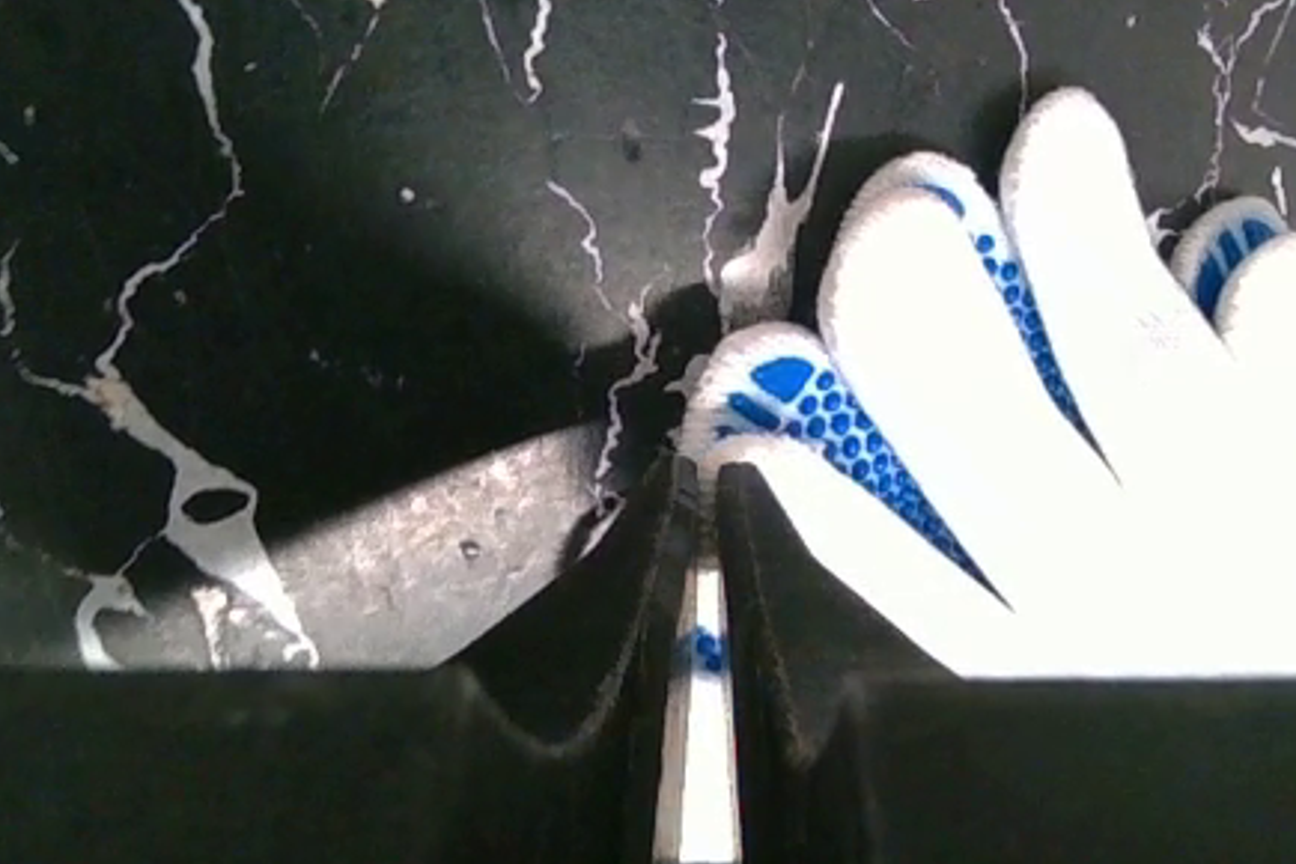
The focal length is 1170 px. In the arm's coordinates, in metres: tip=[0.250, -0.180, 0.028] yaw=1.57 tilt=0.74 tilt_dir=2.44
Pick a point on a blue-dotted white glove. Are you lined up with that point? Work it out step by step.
Blue-dotted white glove: at (1080, 457)
Spot straight below the gripper: (635, 435)
Offset right in the picture ≈ 0.063 m
Offset up in the picture ≈ -0.008 m
Picture right, in the arm's axes = (cos(yaw), sin(yaw)) = (cos(1.57), sin(1.57)) = (0.001, 1.000)
Picture up, in the arm's axes = (-sin(yaw), cos(yaw)) = (-1.000, 0.001)
Move = offset right × picture right + offset up × picture up = 0.063 × (0.001, 1.000) + (-0.008) × (-1.000, 0.001) = (0.008, 0.063) m
New position = tip + move = (0.250, -0.180) + (0.008, 0.063) = (0.258, -0.117) m
Distance to move = √(0.008² + 0.063²) = 0.064 m
Lined up (within 0.02 m)? 0.064 ≥ 0.02, so no
